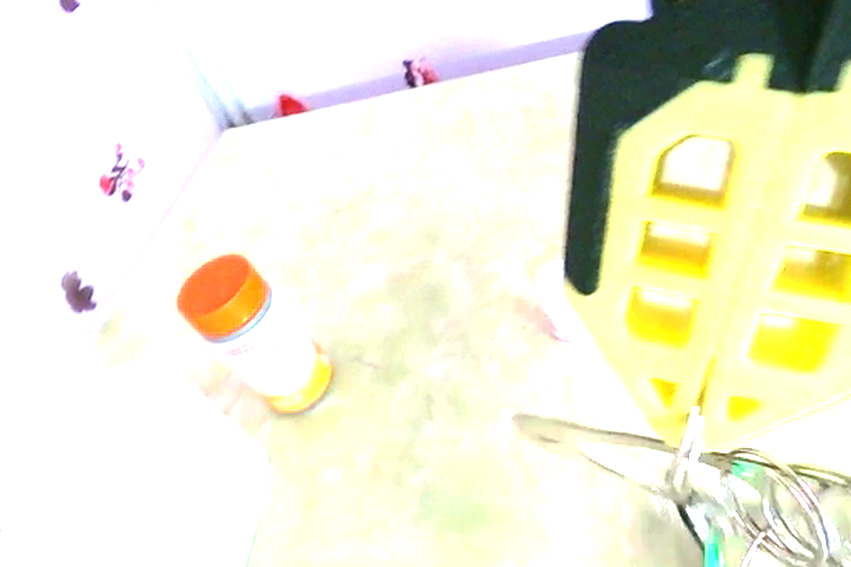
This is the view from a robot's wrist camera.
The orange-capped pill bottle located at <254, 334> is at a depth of 39.8 cm.
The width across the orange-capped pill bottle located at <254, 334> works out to 4.7 cm.
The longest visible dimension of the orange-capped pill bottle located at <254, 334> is 11.5 cm.
